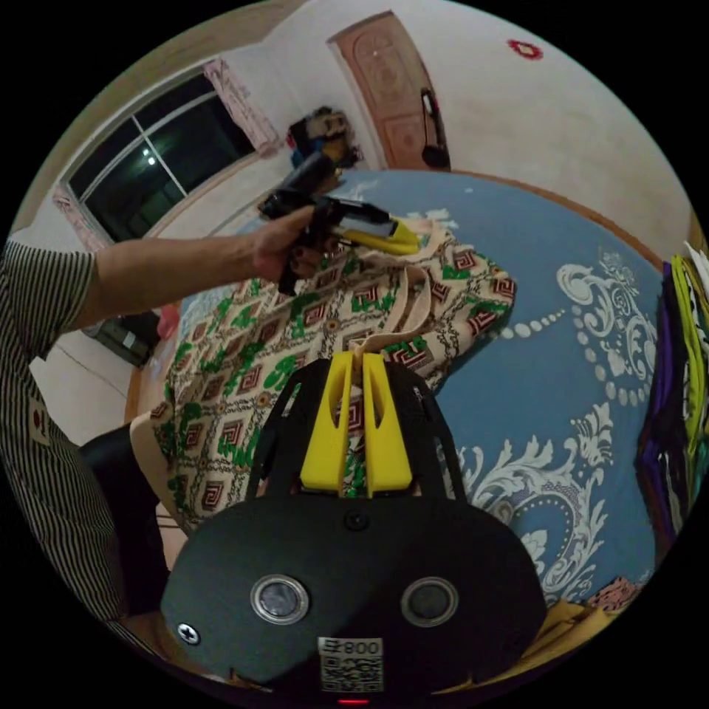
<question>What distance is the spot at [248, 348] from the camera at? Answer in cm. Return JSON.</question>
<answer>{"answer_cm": 37.9}</answer>
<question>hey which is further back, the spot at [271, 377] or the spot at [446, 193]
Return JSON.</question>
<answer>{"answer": "spot at [446, 193]"}</answer>
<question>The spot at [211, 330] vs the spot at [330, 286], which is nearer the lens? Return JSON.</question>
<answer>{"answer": "spot at [330, 286]"}</answer>
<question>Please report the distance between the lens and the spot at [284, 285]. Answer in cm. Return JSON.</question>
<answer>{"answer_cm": 28.3}</answer>
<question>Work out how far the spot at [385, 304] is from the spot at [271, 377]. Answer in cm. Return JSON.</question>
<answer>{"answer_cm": 21.4}</answer>
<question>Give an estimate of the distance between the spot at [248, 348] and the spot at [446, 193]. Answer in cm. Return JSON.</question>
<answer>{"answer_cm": 67.1}</answer>
